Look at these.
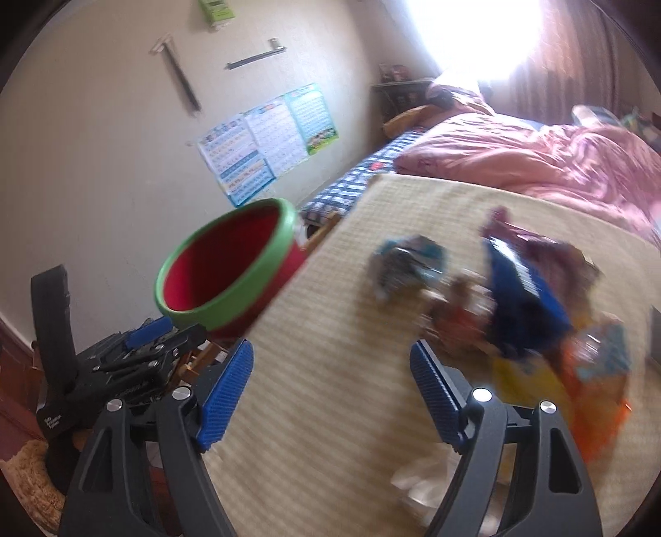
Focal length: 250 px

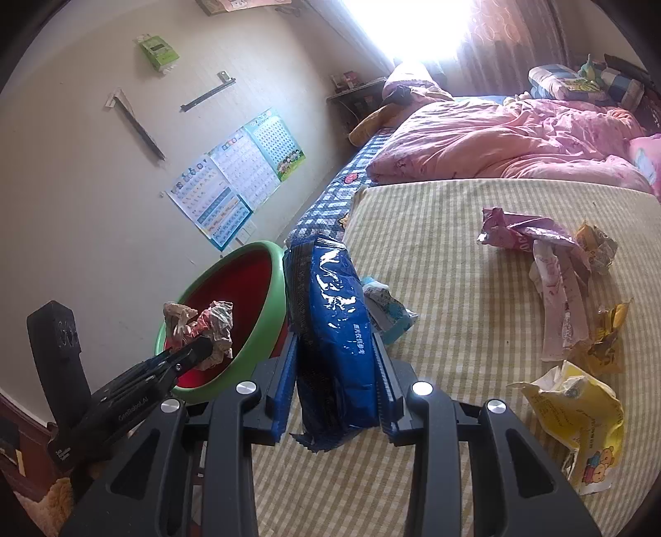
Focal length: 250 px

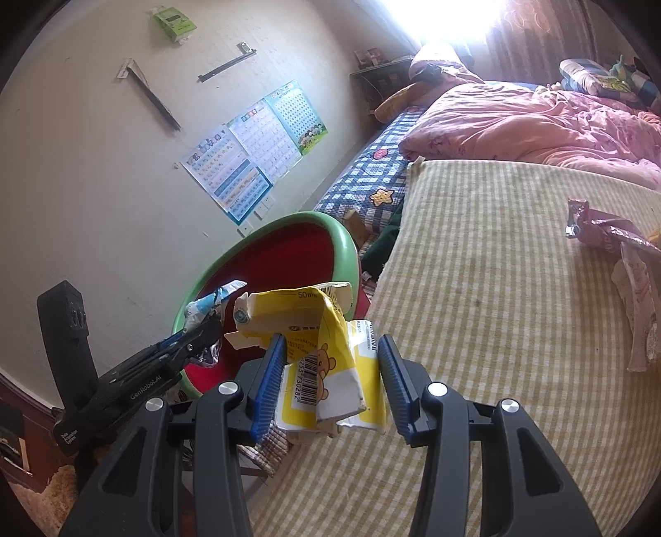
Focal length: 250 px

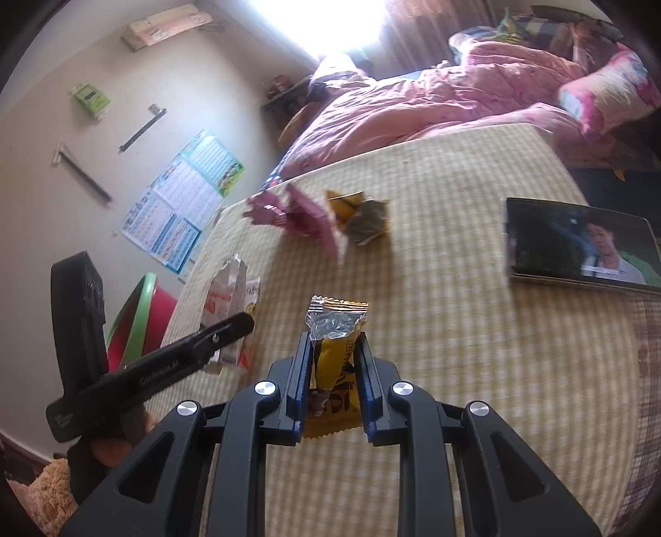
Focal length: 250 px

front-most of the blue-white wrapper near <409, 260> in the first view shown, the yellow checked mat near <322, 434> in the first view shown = the yellow checked mat
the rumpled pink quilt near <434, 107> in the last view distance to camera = 71.4 centimetres
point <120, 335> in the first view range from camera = 18.6 centimetres
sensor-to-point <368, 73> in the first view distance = 204.5 centimetres
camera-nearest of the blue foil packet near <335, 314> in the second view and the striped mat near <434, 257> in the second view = the blue foil packet
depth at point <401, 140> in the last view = 73.5 centimetres
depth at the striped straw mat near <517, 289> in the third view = 17.6 centimetres
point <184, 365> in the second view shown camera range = 16.2 centimetres
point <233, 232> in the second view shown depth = 168.4 centimetres
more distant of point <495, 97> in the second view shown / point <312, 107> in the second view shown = point <312, 107> in the second view shown
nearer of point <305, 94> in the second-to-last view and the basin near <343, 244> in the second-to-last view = the basin near <343, 244> in the second-to-last view
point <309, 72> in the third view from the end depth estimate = 201.5 centimetres
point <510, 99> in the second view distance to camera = 90.2 centimetres
